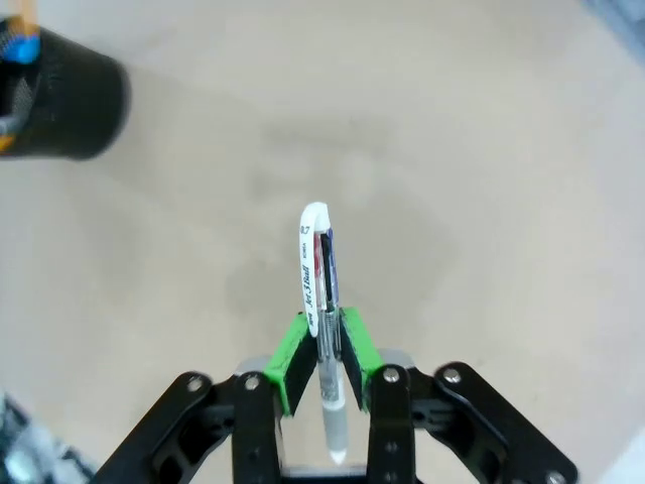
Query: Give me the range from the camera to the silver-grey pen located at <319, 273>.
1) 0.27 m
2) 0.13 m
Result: 2
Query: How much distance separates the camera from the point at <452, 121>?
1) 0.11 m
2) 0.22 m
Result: 2
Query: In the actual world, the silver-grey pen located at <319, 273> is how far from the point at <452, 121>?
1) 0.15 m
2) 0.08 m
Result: 1
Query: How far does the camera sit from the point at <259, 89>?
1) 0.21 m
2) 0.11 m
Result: 1
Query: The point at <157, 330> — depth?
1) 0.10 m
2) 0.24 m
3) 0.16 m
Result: 2
